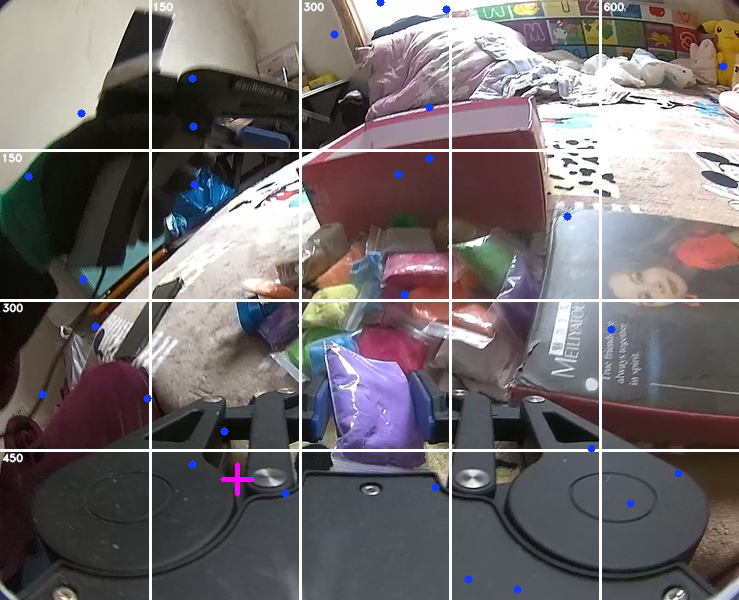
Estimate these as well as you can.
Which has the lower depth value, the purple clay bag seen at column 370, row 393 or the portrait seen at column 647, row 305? the purple clay bag
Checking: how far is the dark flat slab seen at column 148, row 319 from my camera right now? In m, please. About 0.450 m.
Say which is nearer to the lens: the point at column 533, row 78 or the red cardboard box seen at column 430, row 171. That would be the red cardboard box seen at column 430, row 171.
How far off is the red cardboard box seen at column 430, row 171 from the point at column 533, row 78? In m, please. Roughly 0.901 m in a straight line.
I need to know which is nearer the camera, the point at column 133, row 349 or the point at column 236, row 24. I'd say the point at column 133, row 349.
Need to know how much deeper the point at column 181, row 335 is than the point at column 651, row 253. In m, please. By about 0.189 m.
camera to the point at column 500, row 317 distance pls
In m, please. About 0.210 m.
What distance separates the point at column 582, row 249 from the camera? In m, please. 0.231 m or so.
